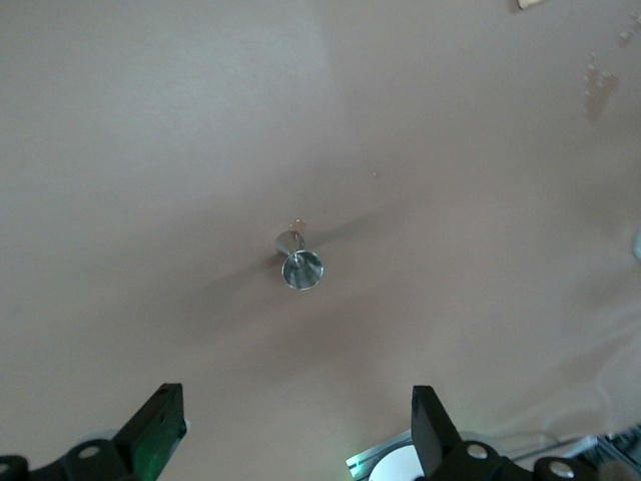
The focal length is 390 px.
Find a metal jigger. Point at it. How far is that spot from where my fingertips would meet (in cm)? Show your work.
Where the fingertips would meet: pixel (299, 391), depth ≈ 16.4 cm
Metal jigger: pixel (303, 270), depth ≈ 45.7 cm
Ahead = object depth - fingertip depth = 45.7 - 16.4 = 29.3 cm
Right of the fingertips ≈ -1.3 cm
Down from the fingertips ≈ -3.3 cm
Total distance = sqrt(ahead^2 + right^2 + down^2) = sqrt(29.3^2 + (-1.3)^2 + (-3.3)^2) = 29.5 cm
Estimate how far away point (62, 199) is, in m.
0.479
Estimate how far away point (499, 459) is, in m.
0.100
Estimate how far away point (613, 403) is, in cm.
80.6
